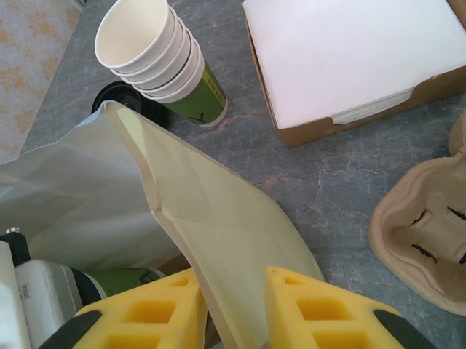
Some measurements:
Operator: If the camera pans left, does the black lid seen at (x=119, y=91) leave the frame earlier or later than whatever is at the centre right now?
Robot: later
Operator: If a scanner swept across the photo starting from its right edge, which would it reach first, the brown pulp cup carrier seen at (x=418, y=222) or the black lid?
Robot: the brown pulp cup carrier
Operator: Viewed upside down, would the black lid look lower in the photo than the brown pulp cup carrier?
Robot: yes
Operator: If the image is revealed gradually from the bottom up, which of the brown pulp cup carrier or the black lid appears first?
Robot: the brown pulp cup carrier
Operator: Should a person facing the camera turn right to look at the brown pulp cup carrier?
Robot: no
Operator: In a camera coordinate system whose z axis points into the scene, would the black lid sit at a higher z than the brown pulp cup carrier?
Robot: yes
